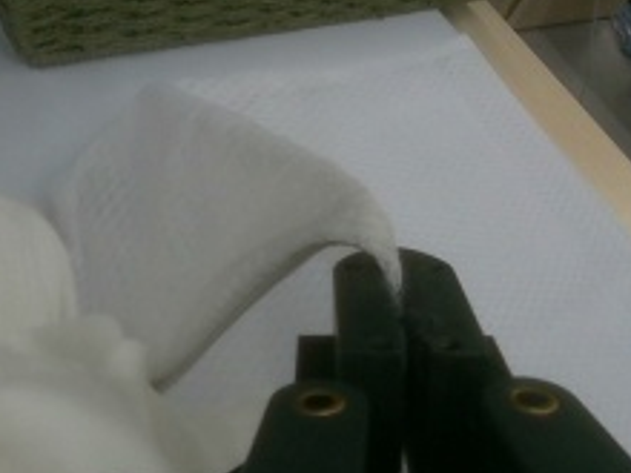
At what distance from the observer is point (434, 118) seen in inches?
15.69

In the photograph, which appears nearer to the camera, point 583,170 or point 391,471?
point 391,471

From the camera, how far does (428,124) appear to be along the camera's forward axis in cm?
39.3

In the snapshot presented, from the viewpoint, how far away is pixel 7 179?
0.281 meters

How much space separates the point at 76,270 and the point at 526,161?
284 millimetres

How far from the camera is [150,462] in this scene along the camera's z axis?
221 millimetres

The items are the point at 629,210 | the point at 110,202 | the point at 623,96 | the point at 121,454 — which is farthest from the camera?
the point at 623,96

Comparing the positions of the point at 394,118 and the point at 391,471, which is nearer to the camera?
the point at 391,471

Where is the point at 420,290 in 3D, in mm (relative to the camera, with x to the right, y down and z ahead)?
(16, 8, 94)

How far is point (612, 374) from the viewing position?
333 millimetres

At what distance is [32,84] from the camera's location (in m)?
0.314

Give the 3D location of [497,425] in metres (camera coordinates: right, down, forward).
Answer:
(0.020, 0.020, 0.066)

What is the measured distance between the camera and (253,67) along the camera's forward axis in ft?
1.224

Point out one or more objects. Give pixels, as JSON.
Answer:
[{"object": "cloth", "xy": [213, 216]}]

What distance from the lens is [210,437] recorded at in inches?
9.44

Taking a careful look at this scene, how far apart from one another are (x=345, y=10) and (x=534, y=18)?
1.734m

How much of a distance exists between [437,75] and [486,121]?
0.046 meters

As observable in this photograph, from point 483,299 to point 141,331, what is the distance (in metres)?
0.181
